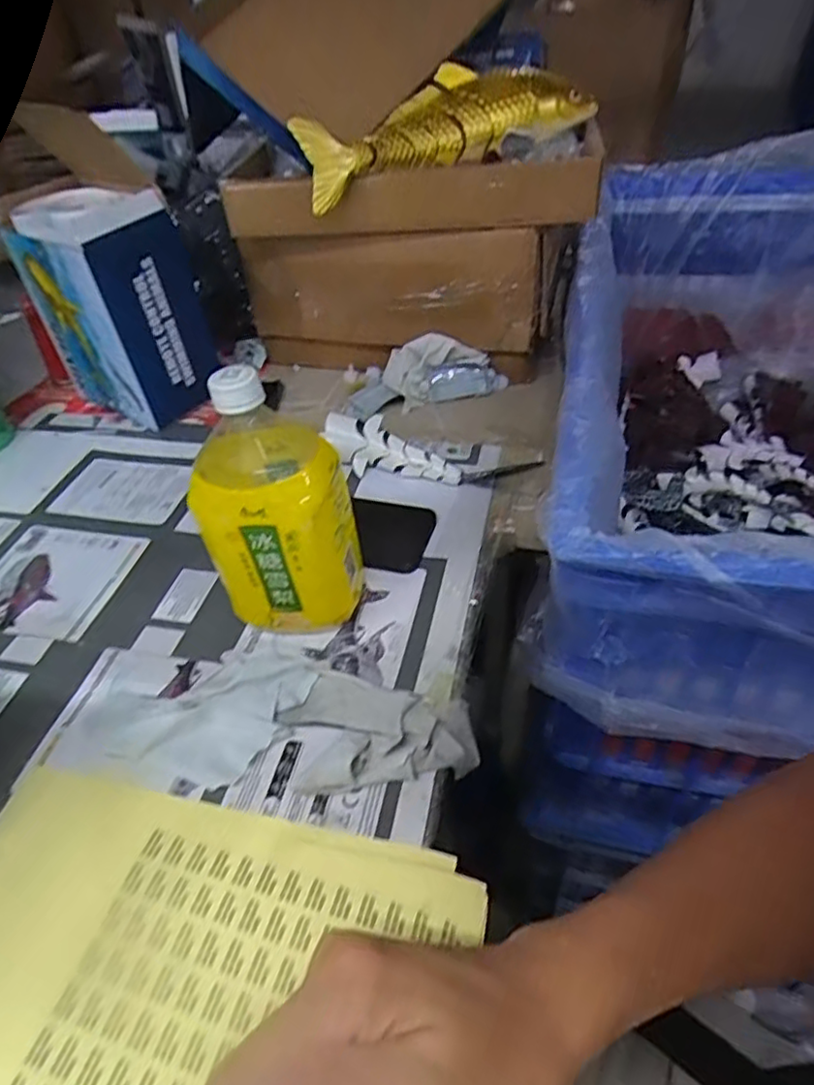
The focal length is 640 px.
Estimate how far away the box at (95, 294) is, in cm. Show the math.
Opposite edges: (65, 189), (181, 419)
Physical size ≈ 28.7 cm
Apparent size = √((181 − 65)² + (419 − 189)²) = 258 px
Distance from the camera = focal length × physical size / apparent size = 640 × 28.7 / 258 = 71.2 cm
